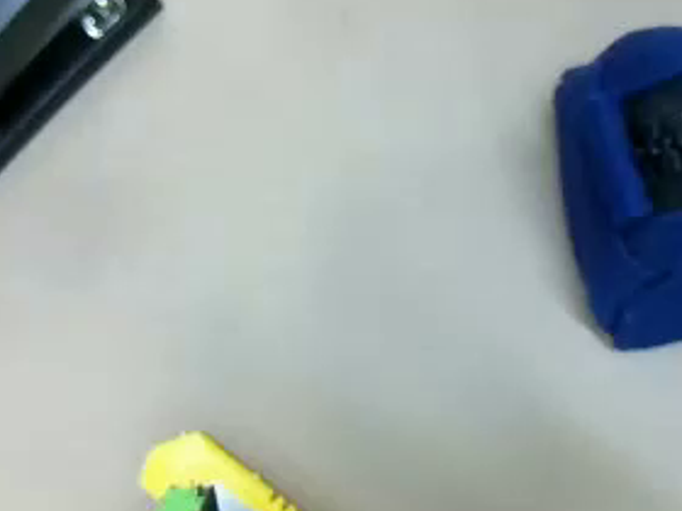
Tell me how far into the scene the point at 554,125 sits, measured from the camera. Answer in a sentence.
From where the picture was taken, the point at 554,125 is about 25.6 centimeters away.

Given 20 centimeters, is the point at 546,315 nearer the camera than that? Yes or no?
No.

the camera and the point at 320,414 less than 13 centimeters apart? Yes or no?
No.

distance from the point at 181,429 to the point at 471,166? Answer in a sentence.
The direct distance between the point at 181,429 and the point at 471,166 works out to 11.2 centimeters.

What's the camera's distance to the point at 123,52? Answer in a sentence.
The distance from the camera to the point at 123,52 is 25.5 centimeters.

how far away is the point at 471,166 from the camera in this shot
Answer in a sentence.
Looking through the camera, the point at 471,166 is about 25.4 centimeters away.

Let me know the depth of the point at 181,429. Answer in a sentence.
The range from the camera to the point at 181,429 is 24.3 centimeters.

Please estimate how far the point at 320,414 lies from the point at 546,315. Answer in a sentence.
In the real scene, the point at 320,414 and the point at 546,315 are separated by 7.1 centimeters, point to point.

